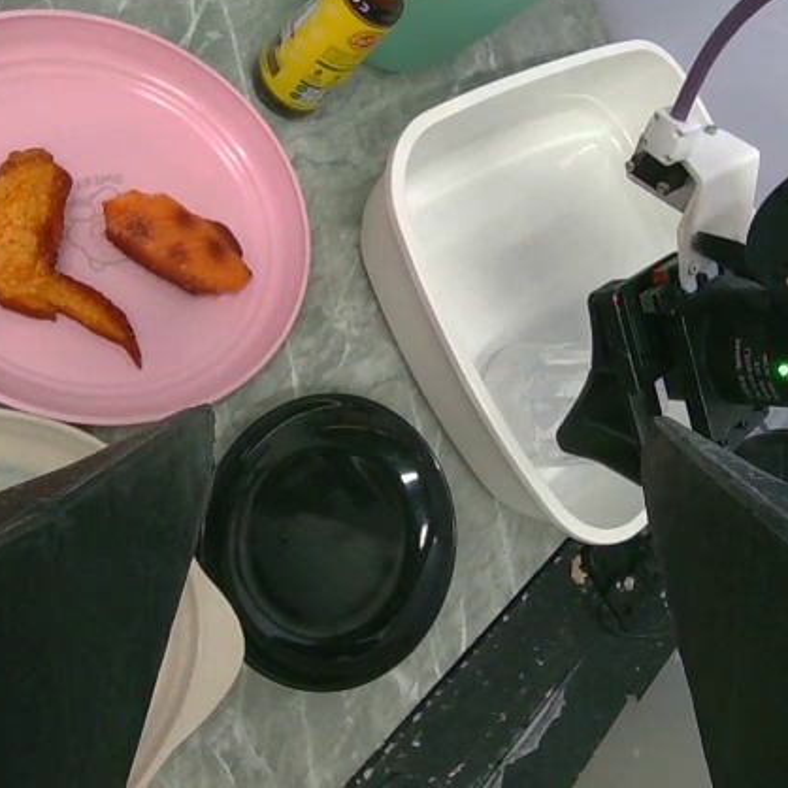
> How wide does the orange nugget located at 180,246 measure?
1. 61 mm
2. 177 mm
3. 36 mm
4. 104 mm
3
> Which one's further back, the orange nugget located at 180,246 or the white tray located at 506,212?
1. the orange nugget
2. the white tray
2
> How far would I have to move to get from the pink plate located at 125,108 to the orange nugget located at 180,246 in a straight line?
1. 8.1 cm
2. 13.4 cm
1
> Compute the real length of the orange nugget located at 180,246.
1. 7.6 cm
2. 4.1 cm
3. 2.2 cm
1
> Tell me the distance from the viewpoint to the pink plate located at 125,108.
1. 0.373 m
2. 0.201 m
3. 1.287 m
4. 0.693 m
1
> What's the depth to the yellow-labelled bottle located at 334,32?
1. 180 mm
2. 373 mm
2
